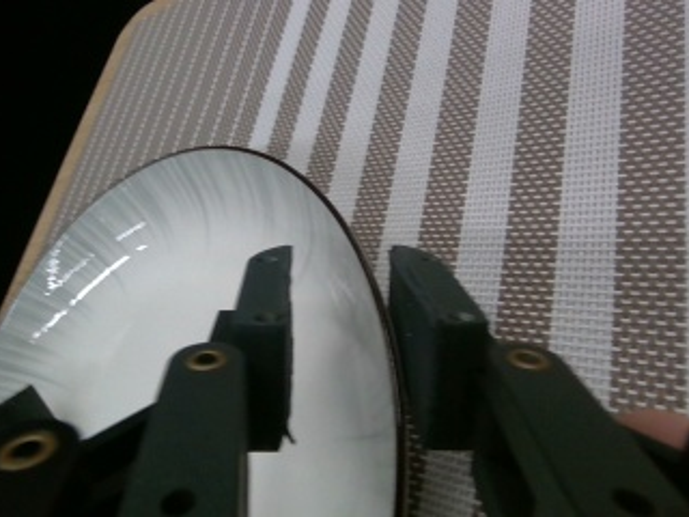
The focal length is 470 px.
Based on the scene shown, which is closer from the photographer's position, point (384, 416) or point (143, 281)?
point (384, 416)

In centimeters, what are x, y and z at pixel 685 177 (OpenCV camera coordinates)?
(7.0, -1.7, 10.3)

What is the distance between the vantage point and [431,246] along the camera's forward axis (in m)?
0.127

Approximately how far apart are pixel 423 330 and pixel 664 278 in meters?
0.056

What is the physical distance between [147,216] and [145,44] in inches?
6.70

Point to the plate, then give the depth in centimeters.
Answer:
(171,281), 16.9 centimeters

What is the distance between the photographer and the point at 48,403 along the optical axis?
0.173 m

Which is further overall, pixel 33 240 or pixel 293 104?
pixel 33 240

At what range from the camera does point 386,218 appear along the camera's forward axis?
137 millimetres

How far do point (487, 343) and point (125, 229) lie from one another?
0.145 meters

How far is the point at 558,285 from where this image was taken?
0.107m

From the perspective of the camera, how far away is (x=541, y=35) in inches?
5.27

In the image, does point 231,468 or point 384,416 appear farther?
point 384,416

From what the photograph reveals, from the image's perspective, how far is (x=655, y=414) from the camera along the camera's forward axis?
72 mm

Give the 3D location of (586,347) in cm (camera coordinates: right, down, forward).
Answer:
(4.9, 1.8, 10.0)

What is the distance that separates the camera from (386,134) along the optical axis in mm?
149

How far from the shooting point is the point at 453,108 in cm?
14.0

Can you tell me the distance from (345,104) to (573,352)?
0.107 meters
